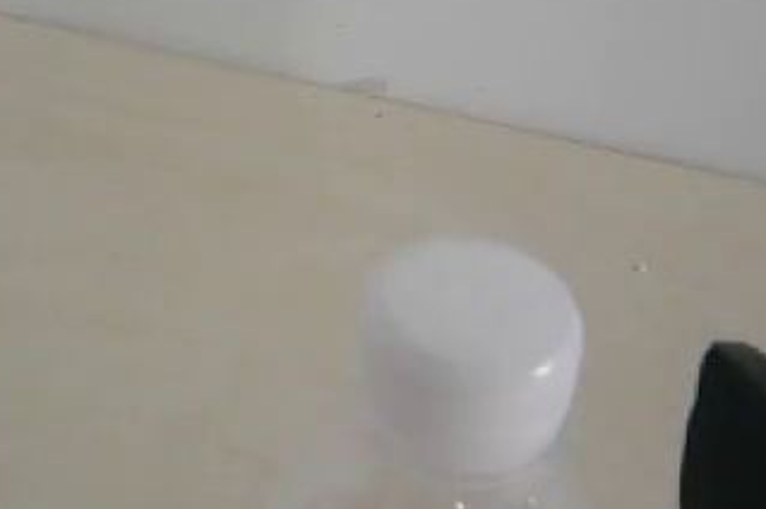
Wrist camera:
Guess how far the white cap is from the lens.
A. 28 inches
B. 13 inches
C. 6 inches
C. 6 inches
With the gripper opened to 2 inches, will the white cap fit between the fingers?
A. No
B. Yes
B. Yes
